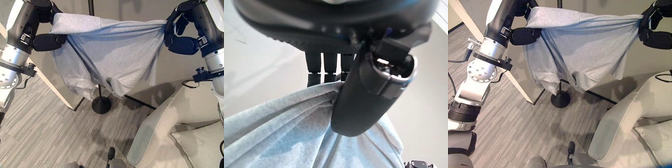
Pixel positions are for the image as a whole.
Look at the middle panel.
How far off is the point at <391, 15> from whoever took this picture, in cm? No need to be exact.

4 cm, roughly.

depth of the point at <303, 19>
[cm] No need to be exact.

It's about 5 cm away.

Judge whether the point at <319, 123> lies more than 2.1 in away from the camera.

Yes

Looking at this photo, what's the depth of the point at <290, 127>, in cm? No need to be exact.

About 9 cm.

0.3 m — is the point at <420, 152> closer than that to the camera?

No

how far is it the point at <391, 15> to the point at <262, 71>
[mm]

558 mm

